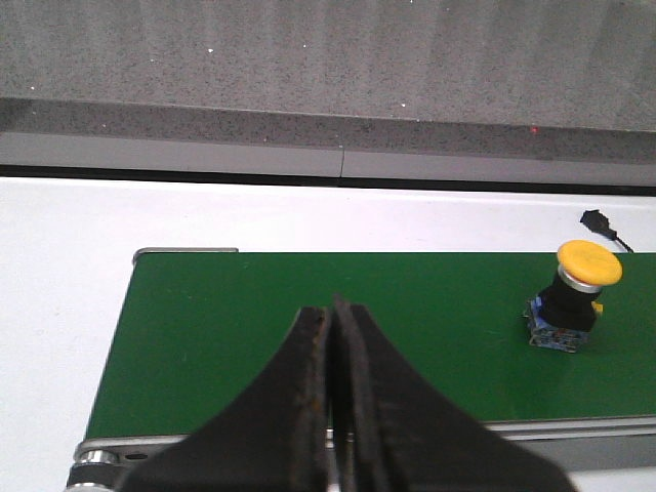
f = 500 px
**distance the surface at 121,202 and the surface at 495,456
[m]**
About 0.542 m.

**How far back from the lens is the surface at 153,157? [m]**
About 0.565 m.

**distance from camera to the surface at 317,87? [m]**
About 0.581 m.

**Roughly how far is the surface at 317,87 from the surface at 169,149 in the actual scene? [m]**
About 0.180 m.

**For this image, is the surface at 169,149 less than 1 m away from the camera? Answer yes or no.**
Yes.

